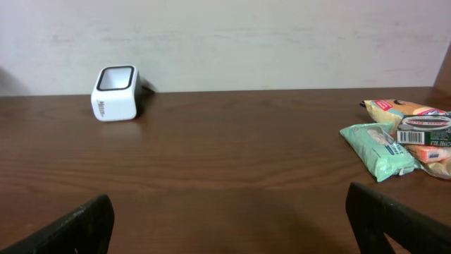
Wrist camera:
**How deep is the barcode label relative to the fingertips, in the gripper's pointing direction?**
Looks like 22 cm.

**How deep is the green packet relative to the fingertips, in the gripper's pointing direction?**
Looks like 20 cm.

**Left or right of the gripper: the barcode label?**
The answer is right.

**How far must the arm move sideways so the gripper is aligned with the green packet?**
It comes to 23 cm right.

